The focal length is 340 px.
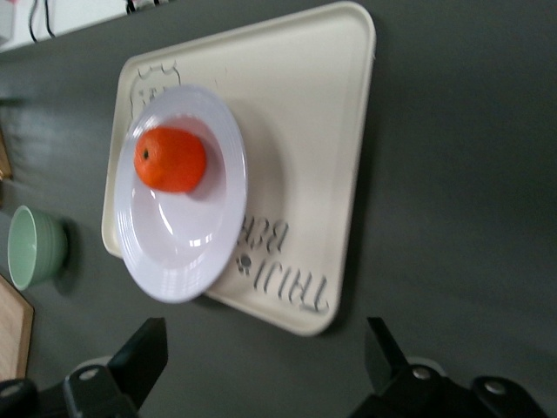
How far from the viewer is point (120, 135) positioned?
0.477 meters

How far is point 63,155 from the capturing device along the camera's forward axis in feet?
2.004

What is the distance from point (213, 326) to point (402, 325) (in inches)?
7.83

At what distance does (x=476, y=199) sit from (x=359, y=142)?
0.300ft

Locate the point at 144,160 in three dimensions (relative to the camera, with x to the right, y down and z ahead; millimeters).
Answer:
(-136, -49, 331)

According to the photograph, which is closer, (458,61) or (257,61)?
(458,61)

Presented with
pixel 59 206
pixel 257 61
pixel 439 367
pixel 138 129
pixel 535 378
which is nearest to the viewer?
pixel 535 378

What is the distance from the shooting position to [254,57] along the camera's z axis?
0.335 m

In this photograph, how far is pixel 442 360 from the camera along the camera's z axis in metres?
0.221

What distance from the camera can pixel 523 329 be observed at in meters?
0.196

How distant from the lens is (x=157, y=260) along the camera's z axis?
0.384 meters

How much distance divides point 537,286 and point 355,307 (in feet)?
0.384

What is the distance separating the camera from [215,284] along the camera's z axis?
1.148ft

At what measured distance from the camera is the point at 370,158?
0.260 metres

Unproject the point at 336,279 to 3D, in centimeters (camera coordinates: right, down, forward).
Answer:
(4.3, 5.5, 26.6)

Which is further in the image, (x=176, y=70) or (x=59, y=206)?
(x=59, y=206)

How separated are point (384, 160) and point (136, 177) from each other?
0.323 metres

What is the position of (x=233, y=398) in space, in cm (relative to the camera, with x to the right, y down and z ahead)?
(-4.7, 18.5, 32.9)

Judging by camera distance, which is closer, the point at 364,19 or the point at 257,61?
the point at 364,19

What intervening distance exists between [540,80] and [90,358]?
2.035 feet

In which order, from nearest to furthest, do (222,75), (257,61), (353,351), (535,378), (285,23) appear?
(535,378) → (353,351) → (285,23) → (257,61) → (222,75)

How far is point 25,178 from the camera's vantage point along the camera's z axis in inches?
28.40

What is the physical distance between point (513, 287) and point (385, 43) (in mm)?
193
